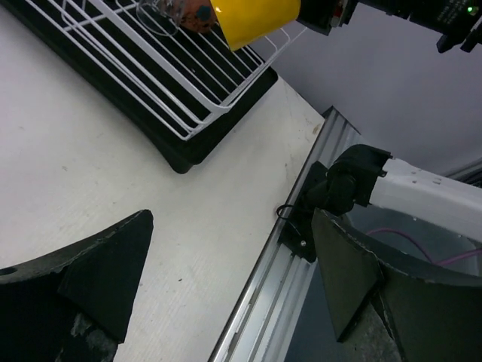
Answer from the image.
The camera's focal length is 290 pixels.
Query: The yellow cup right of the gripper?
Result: yes
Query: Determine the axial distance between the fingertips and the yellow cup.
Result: 23.1 cm
